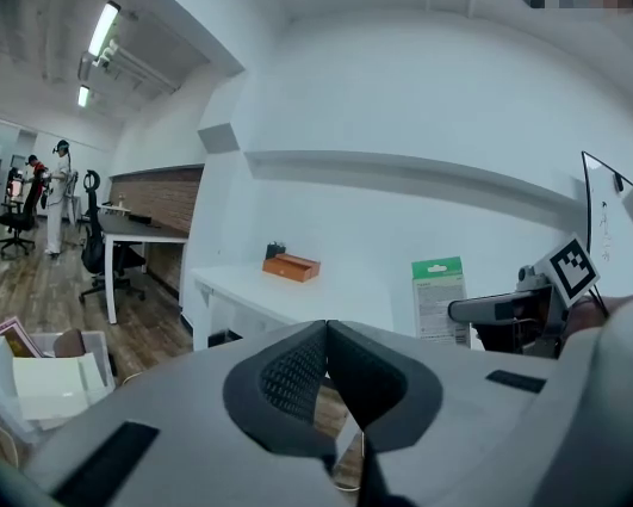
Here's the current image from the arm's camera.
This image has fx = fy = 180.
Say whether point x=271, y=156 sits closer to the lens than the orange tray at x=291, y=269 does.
nope

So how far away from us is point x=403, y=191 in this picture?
988 mm

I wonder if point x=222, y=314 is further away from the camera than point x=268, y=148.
yep

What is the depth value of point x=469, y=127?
679 mm

